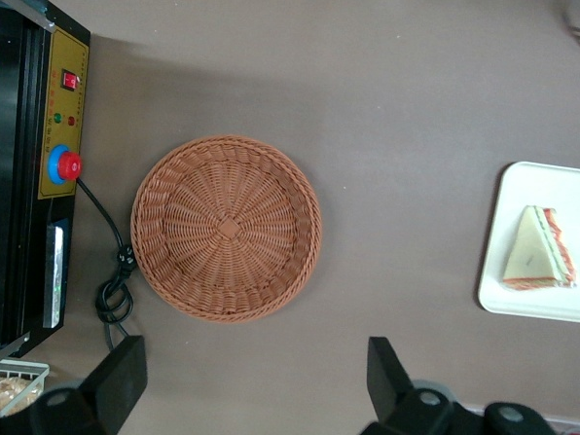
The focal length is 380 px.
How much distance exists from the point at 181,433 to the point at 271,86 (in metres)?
0.633

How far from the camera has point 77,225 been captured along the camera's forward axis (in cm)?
62.4

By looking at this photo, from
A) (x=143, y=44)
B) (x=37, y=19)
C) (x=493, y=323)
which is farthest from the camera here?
(x=493, y=323)

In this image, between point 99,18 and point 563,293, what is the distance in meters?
0.905

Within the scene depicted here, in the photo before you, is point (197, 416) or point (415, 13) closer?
point (415, 13)

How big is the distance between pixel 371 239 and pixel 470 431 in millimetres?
556

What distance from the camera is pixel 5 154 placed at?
477 millimetres

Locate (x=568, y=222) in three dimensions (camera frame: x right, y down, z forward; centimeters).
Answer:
(48.3, 0.9, 65.3)

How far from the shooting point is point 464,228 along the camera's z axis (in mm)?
649

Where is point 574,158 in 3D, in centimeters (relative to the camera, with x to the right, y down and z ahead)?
(48.2, -10.1, 64.0)

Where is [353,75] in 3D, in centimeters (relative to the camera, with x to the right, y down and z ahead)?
(10.3, -22.9, 61.1)

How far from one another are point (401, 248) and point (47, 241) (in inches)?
21.52

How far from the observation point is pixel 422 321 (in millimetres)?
668

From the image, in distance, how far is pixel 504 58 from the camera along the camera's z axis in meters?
0.616

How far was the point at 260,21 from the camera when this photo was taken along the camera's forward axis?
0.596 meters

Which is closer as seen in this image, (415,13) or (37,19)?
(37,19)

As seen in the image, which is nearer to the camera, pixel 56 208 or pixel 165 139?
pixel 56 208

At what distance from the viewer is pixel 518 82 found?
0.621m

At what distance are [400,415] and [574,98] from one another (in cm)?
73.5

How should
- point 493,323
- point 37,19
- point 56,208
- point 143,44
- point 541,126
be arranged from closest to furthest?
point 37,19, point 56,208, point 143,44, point 541,126, point 493,323

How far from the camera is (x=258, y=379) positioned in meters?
0.671

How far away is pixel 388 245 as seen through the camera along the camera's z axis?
0.648m

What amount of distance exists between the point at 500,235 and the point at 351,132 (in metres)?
0.314
